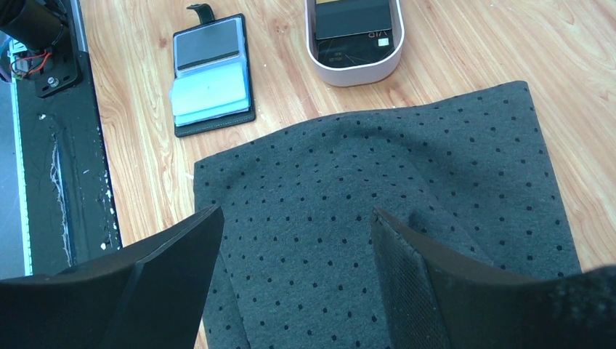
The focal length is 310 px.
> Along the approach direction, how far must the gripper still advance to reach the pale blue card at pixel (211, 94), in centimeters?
23.2 cm.
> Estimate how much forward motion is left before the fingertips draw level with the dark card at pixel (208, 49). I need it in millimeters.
298 mm.
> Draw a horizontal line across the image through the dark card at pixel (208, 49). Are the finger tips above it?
No.
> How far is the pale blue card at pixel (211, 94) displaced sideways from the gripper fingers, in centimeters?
Left 10.8 cm.
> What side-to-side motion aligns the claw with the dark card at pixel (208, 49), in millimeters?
Left 120 mm.
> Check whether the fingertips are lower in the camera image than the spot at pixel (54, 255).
No.
